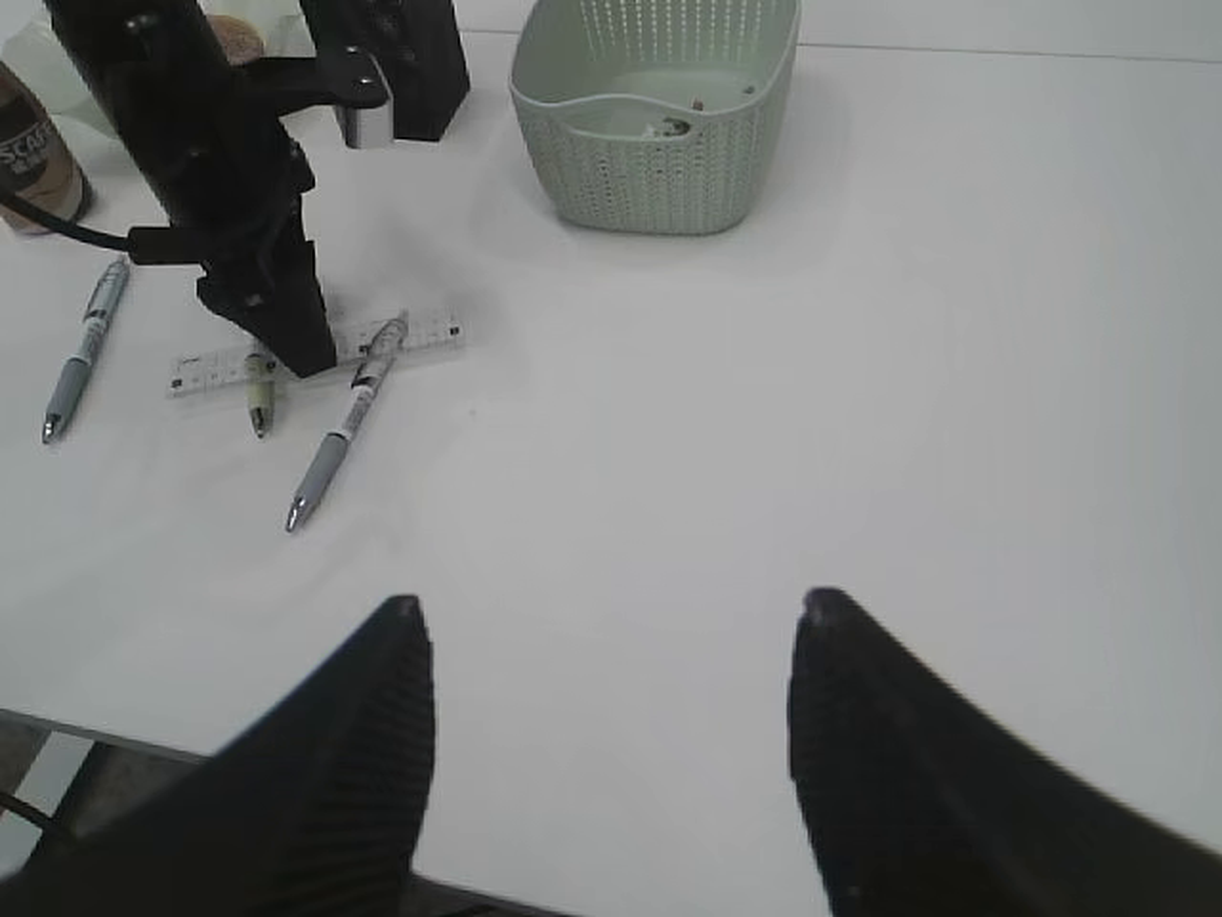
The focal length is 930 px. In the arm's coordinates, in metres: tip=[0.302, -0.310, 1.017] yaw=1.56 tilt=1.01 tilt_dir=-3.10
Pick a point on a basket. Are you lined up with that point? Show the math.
Basket: at (642, 163)
Going straight down, the gripper lands at: (656, 893)
Gap right in the image ≈ 0.008 m
Gap up in the image ≈ 0.357 m
Image right, in the arm's axes = (cos(yaw), sin(yaw)) = (cos(1.56), sin(1.56)) = (0.011, 1.000)
Image up, in the arm's axes = (-sin(yaw), cos(yaw)) = (-1.000, 0.011)
Move = gap right × image right + gap up × image up = 0.008 × (0.011, 1.000) + 0.357 × (-1.000, 0.011) = (-0.357, 0.012) m
Goal = tip + move = (0.302, -0.310) + (-0.357, 0.012) = (-0.055, -0.298) m
Length of the move = √((-0.357)² + 0.012²) = 0.357 m
Lined up (within 0.02 m)? 0.357 ≥ 0.02, so no
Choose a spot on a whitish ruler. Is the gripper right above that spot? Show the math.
Whitish ruler: at (434, 329)
Going straight down, the gripper lands at: (656, 893)
Gap right in the image ≈ -0.113 m
Gap up in the image ≈ 0.288 m
Image right, in the arm's axes = (cos(yaw), sin(yaw)) = (cos(1.56), sin(1.56)) = (0.011, 1.000)
Image up, in the arm's axes = (-sin(yaw), cos(yaw)) = (-1.000, 0.011)
Move = gap right × image right + gap up × image up = -0.113 × (0.011, 1.000) + 0.288 × (-1.000, 0.011) = (-0.289, -0.110) m
Goal = tip + move = (0.302, -0.310) + (-0.289, -0.110) = (0.013, -0.420) m
Length of the move = √((-0.289)² + (-0.110)²) = 0.309 m
Lined up (within 0.02 m)? 0.309 ≥ 0.02, so no
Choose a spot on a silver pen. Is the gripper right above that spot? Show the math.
Silver pen: at (384, 348)
Going straight down, the gripper lands at: (656, 893)
Gap right in the image ≈ -0.139 m
Gap up in the image ≈ 0.275 m
Image right, in the arm's axes = (cos(yaw), sin(yaw)) = (cos(1.56), sin(1.56)) = (0.011, 1.000)
Image up, in the arm's axes = (-sin(yaw), cos(yaw)) = (-1.000, 0.011)
Move = gap right × image right + gap up × image up = -0.139 × (0.011, 1.000) + 0.275 × (-1.000, 0.011) = (-0.277, -0.136) m
Goal = tip + move = (0.302, -0.310) + (-0.277, -0.136) = (0.025, -0.446) m
Length of the move = √((-0.277)² + (-0.136)²) = 0.309 m
Lined up (within 0.02 m)? 0.309 ≥ 0.02, so no
